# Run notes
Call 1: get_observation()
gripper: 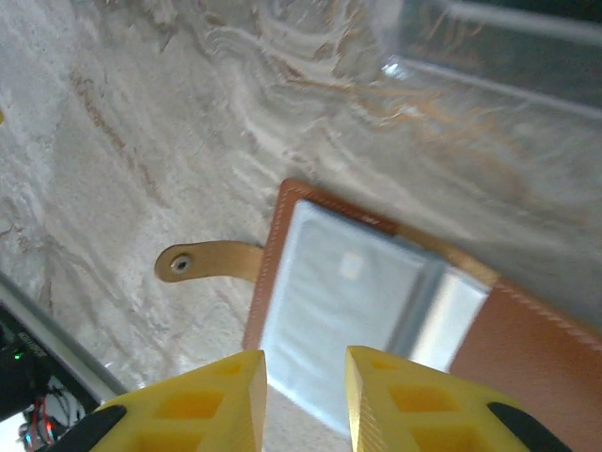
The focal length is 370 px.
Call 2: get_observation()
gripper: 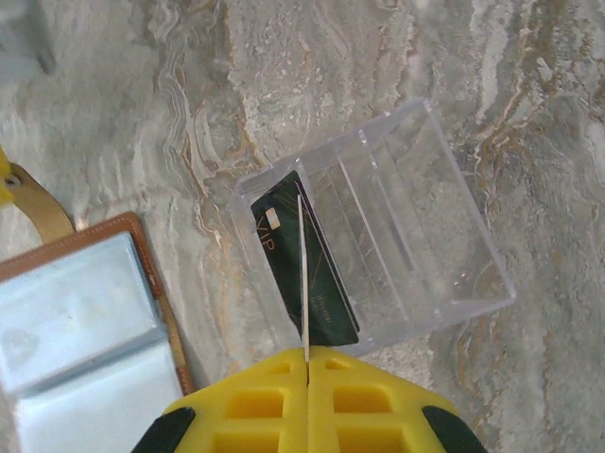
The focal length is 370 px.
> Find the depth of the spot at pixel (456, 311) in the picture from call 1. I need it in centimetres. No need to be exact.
14 centimetres
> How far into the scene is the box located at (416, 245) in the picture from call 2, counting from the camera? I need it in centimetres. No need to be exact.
23 centimetres
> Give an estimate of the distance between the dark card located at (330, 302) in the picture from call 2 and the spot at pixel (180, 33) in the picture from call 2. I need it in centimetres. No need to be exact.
21 centimetres
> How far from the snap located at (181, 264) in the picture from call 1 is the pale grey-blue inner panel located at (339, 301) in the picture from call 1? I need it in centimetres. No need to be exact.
8 centimetres
